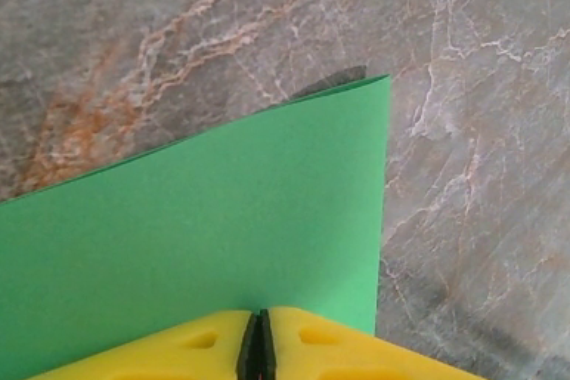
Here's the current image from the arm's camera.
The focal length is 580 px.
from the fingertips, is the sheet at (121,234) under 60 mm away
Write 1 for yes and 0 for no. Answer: 1
